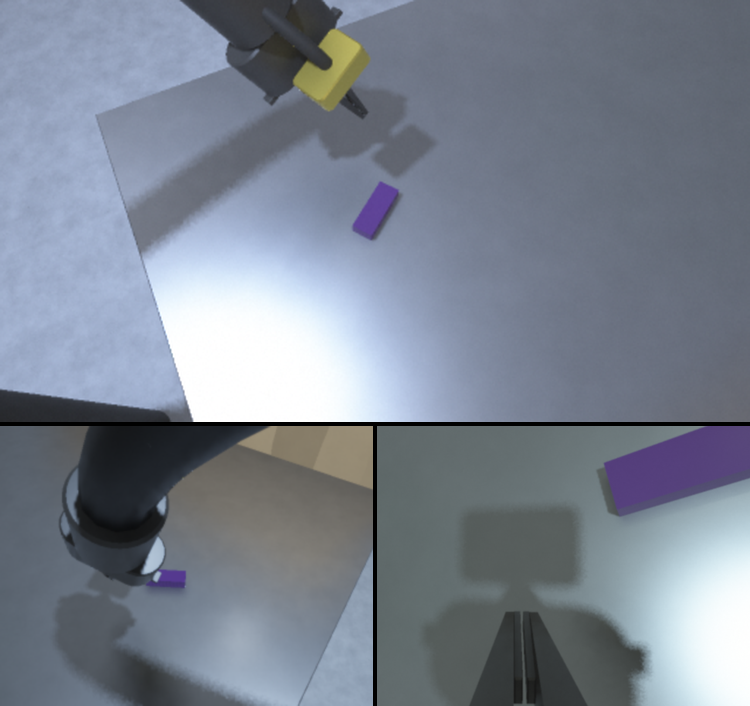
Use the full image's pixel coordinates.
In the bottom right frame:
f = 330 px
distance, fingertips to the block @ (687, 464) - 11.2 centimetres.
